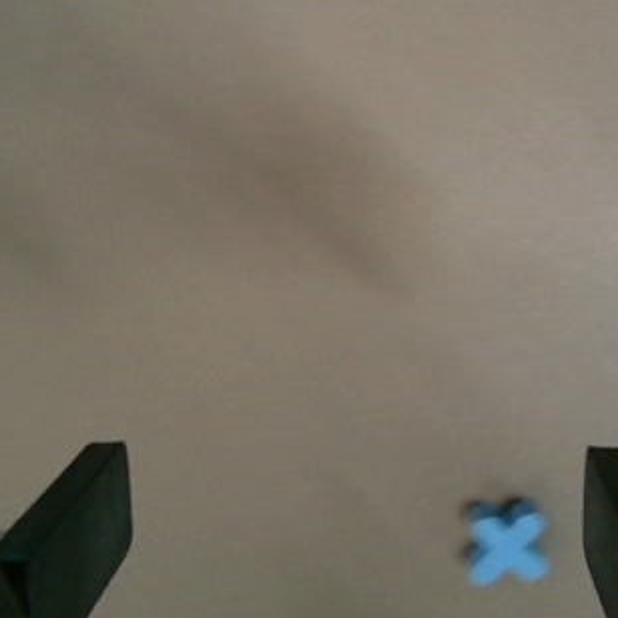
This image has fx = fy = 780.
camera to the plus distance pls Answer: 24 cm.
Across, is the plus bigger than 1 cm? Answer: Yep.
